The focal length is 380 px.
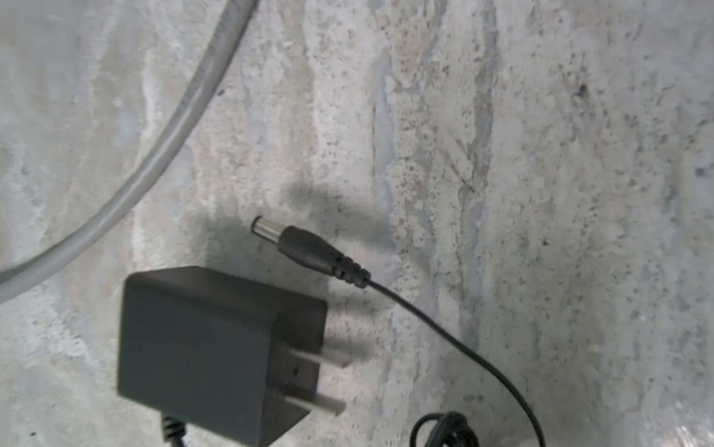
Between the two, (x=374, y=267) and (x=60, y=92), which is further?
(x=60, y=92)

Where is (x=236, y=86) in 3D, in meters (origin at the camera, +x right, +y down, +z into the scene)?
(-0.035, -0.039, 0.135)

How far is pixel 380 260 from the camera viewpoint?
112 mm

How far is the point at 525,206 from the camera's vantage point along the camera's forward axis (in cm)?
9.3

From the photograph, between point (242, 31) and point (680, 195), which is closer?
point (680, 195)

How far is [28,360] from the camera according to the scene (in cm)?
18.3

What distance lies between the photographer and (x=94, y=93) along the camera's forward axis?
163 millimetres

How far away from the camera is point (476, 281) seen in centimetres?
9.9

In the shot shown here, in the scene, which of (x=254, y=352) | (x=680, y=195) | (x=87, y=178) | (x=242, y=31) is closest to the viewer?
(x=680, y=195)

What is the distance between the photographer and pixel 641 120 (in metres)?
0.081

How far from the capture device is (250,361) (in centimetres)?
10.2

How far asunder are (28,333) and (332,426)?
0.136m

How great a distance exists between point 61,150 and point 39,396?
0.303 feet

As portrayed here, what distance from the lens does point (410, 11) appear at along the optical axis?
108 mm

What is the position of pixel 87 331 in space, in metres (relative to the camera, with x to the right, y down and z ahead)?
(-0.098, 0.039, 0.167)

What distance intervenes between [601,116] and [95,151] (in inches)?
6.63

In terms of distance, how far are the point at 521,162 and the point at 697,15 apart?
4.9cm

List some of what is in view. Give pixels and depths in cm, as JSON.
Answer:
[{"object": "small black adapter cube", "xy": [220, 348], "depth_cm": 10.6}, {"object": "barrel plug", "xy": [296, 247], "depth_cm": 11.5}]
